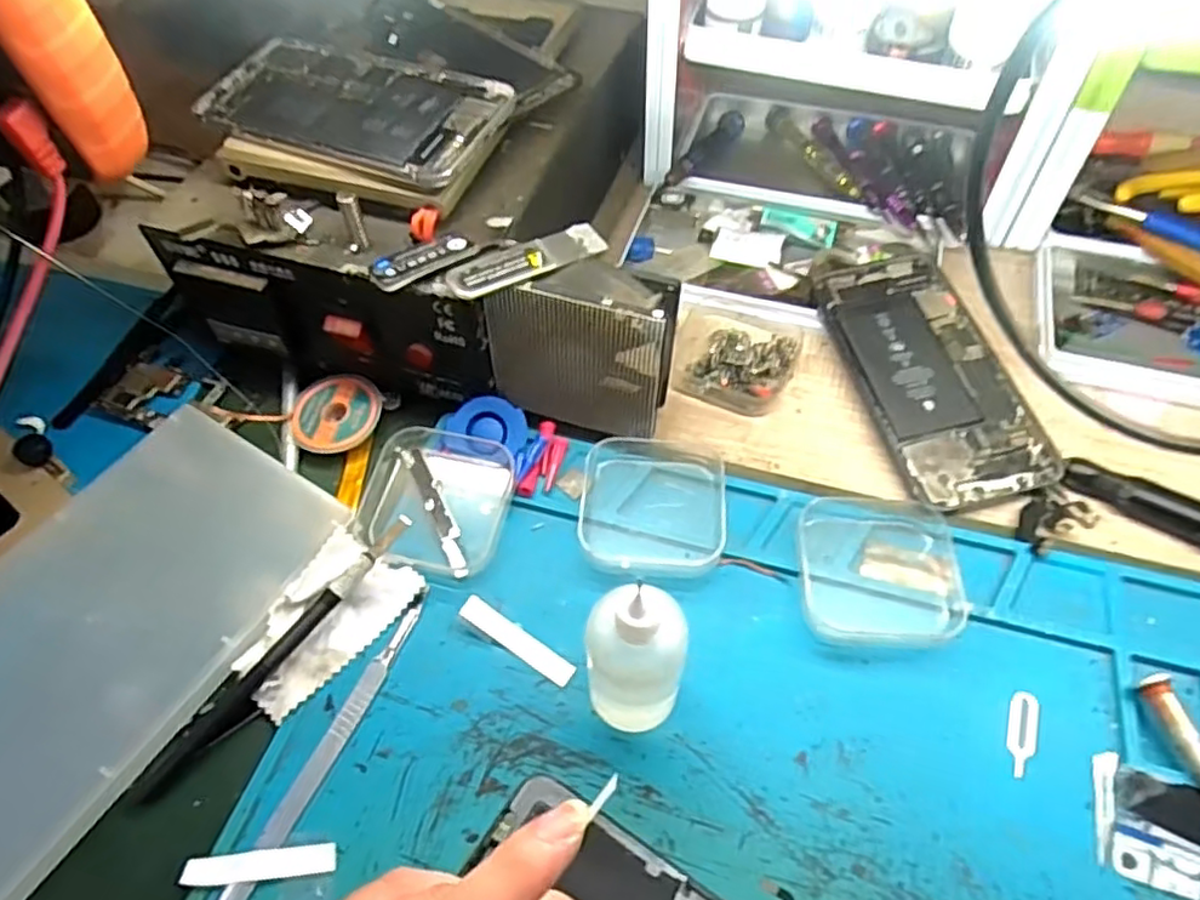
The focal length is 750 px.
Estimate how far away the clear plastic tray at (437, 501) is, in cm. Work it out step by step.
Edges: (458, 433), (413, 566)
Actual size parallel to the image plane ≈ 6.3 cm
Size in the image = √((458 − 413)² + (566 − 433)²) = 140 px
Distance from the camera = focal length × actual size ÷ size in the image = 750 × 6.3 ÷ 140 = 33.8 cm
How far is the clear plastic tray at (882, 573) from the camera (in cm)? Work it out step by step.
Edges: (800, 573), (961, 573)
Actual size parallel to the image plane ≈ 6.8 cm
Size in the image = 961 − 800 = 161 px
Distance from the camera = focal length × actual size ÷ size in the image = 750 × 6.8 ÷ 161 = 31.7 cm
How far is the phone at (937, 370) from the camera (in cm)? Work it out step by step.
Edges: (872, 261), (998, 504)
Actual size parallel to the image plane ≈ 14.0 cm
Size in the image = √((998 − 872)² + (504 − 261)²) = 274 px
Distance from the camera = focal length × actual size ÷ size in the image = 750 × 14.0 ÷ 274 = 38.3 cm
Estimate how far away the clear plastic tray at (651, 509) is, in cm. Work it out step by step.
Edges: (578, 509), (726, 509)
Actual size parallel to the image plane ≈ 6.7 cm
Size in the image = 726 − 578 = 148 px
Distance from the camera = focal length × actual size ÷ size in the image = 750 × 6.7 ÷ 148 = 34.0 cm
